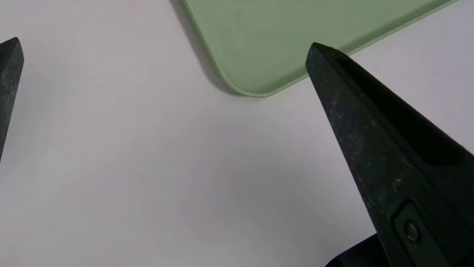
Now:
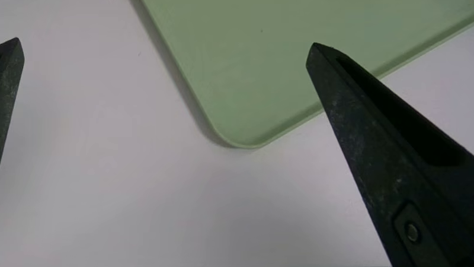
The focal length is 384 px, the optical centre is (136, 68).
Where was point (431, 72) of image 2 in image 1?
[452, 26]
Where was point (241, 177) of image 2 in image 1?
[247, 126]
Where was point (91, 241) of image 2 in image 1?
[91, 184]
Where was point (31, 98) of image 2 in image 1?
[29, 36]
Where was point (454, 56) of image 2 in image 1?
out of view
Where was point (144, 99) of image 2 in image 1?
[150, 41]
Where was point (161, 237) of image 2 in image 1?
[162, 182]
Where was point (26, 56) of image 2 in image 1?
out of view
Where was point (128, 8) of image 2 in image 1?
out of view
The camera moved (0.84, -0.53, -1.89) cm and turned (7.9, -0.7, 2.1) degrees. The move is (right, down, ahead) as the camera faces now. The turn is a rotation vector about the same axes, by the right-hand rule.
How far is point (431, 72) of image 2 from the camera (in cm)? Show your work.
Same point in image 1: (452, 26)
Lens distortion: too large to triangulate
Depth by eye ~ 35.1 cm
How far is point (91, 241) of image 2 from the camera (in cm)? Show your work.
Same point in image 1: (91, 184)
Lens distortion: small
With the camera's turn undone = (91, 184) rotated by (-7.9, 0.7, -2.1) degrees = (99, 246)
Disparity in x = 99 - 91 = 8 px, too small to triangulate
Depth by eye ~ 29.9 cm
